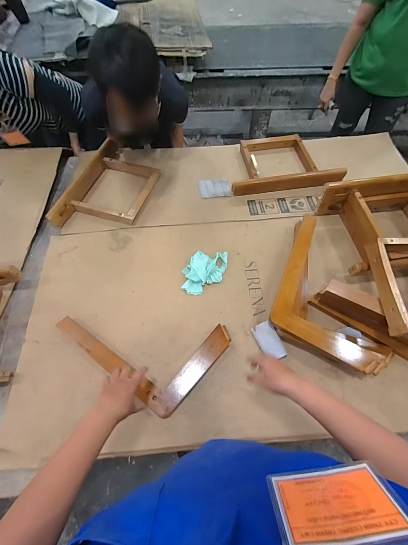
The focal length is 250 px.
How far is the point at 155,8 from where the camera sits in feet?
5.15

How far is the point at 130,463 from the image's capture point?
4.027ft

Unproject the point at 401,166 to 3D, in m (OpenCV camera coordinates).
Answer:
(0.907, -0.487, 1.135)

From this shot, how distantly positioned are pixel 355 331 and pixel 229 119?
2075 mm

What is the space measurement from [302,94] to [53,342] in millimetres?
1909

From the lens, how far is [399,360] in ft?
2.40

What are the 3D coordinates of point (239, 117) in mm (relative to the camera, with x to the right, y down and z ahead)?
(308, -1349, 2156)

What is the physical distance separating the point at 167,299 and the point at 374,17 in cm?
160.0

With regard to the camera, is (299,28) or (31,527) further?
(299,28)

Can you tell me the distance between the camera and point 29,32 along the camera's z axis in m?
1.37

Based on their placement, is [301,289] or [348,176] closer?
[301,289]

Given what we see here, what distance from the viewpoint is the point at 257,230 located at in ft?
3.22

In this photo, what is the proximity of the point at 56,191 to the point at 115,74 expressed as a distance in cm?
67.1

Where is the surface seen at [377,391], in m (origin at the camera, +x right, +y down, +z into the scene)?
(0.504, 0.344, 0.715)

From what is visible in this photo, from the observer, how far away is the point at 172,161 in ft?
3.84

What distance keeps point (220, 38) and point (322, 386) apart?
6.875 ft

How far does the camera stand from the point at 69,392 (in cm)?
71.7

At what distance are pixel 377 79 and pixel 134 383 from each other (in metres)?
1.80

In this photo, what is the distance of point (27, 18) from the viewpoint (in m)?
1.44

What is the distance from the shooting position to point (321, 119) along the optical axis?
2.32 meters

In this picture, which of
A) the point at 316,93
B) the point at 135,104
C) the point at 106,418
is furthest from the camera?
the point at 316,93

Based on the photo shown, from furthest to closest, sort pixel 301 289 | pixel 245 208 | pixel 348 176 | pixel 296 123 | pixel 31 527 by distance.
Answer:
pixel 296 123 → pixel 348 176 → pixel 245 208 → pixel 301 289 → pixel 31 527
